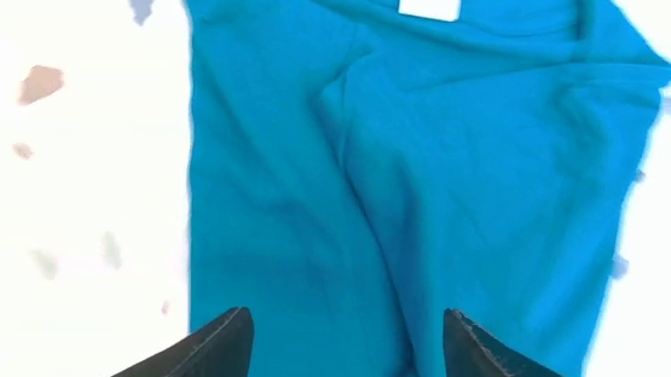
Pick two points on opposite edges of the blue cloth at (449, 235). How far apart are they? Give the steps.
Real span ~ 22.1 cm
Opposite edges: (191, 235), (615, 235)
Span in pixels = 615 - 191 = 424 px
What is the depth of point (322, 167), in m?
0.216
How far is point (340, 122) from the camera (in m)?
0.213
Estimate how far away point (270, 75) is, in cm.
20.8
